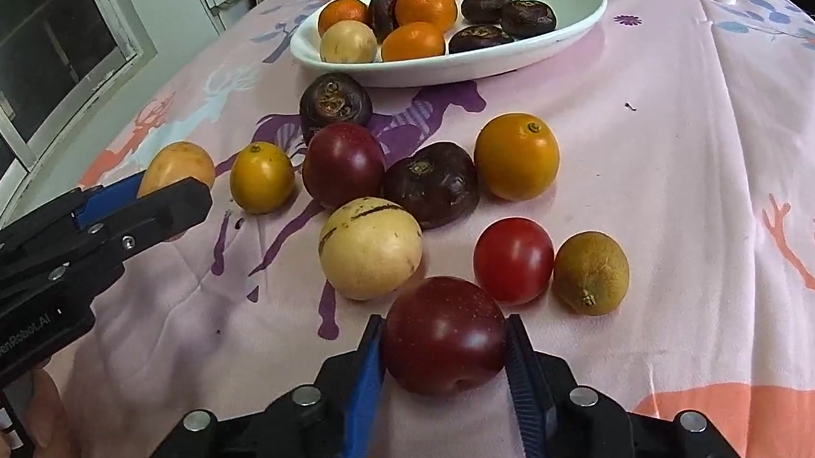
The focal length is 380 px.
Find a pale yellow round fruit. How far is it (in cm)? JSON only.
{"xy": [371, 251], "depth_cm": 12.8}
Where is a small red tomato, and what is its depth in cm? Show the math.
Position in the image: (513, 251)
Endpoints: (473, 261), (554, 261)
Size in the image = 554 - 473 = 81 px
Actual size ≈ 2.8 cm
Distance from the camera = focal length · actual size / size in the image = 380 · 2.8 / 81 = 13.1 cm
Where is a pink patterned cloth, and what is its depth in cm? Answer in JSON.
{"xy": [721, 135], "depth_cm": 16.7}
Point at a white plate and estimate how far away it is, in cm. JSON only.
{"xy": [578, 3], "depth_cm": 25.2}
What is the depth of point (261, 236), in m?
0.18
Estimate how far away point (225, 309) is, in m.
0.16
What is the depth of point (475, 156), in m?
0.16
